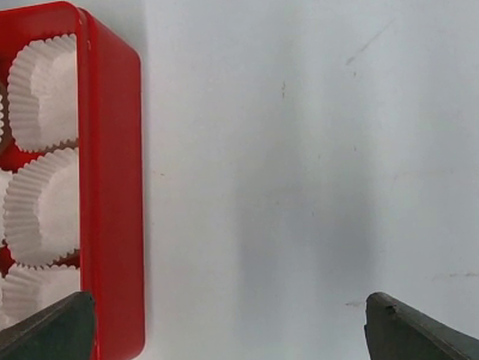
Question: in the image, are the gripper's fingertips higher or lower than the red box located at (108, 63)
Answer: Lower

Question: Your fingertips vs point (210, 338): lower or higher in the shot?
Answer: Higher

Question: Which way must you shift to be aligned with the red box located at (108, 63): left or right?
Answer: Left

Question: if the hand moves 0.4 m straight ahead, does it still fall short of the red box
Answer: No

